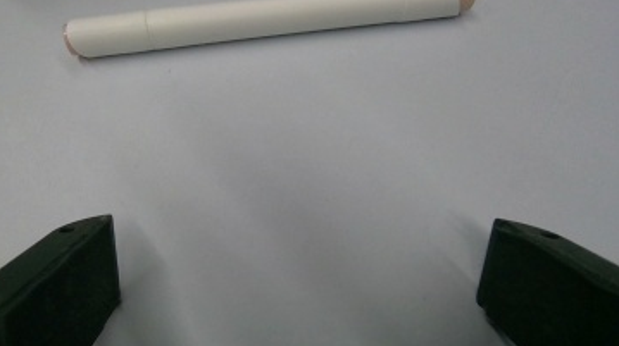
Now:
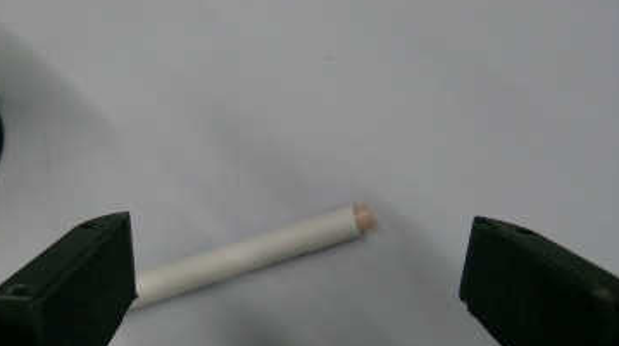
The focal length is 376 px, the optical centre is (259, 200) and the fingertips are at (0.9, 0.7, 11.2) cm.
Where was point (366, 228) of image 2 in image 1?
[465, 8]
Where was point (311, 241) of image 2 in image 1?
[406, 9]
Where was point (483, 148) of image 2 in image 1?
out of view
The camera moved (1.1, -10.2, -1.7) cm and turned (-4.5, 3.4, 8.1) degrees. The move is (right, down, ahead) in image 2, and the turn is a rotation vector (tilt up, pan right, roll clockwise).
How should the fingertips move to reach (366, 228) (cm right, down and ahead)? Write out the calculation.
Match in image 1: (465, 8)
Lens distortion: small
Corrected for the turn = (465, 8) rotated by (4.5, -3.4, -8.1) degrees = (414, -51)
Parallax in y = -51 − 228 = -279 px
Pixels from centre = -51 − 200 = -251 px
Depth = (focal length × move down − pixels from centre × move ahead) / parallax = (376 × (-10.2) − (-251) × (-1.7)) / (-279) = (-3835.2 − 426.7) / (-279) = -4261.9 / (-279) = 15.3 cm
Right of the camera = (x − centre x) × depth / focal length = (366 − 259) × 15.3 / 376 = 4.4 cm
Down from the camera = (y − centre y) × depth / focal length = (228 − 200) × 15.3 / 376 = 1.1 cm
From the fingertips = (right, down, depth) − fingertips = (4.4, 1.1, 15.3) − (0.9, 0.7, 11.2) = (3.5, 0.4, 4.1) cm
Between the fingers? no
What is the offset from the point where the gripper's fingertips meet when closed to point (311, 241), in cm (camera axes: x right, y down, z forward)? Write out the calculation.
Match in image 1: (406, 9)
Lens distortion: small
Corrected for the turn = (406, 9) rotated by (4.5, -3.4, -8.1) degrees = (356, -44)
Parallax in y = -44 − 241 = -285 px
Pixels from centre = -44 − 200 = -244 px
Depth = (focal length × move down − pixels from centre × move ahead) / parallax = (376 × (-10.2) − (-244) × (-1.7)) / (-285) = (-3835.2 − 414.8) / (-285) = -4250 / (-285) = 14.9 cm
Right of the camera = (x − centre x) × depth / focal length = (311 − 259) × 14.9 / 376 = 2.1 cm
Down from the camera = (y − centre y) × depth / focal length = (241 − 200) × 14.9 / 376 = 1.6 cm
From the fingertips = (right, down, depth) − fingertips = (2.1, 1.6, 14.9) − (0.9, 0.7, 11.2) = (1.2, 0.9, 3.7) cm
Between the fingers? no
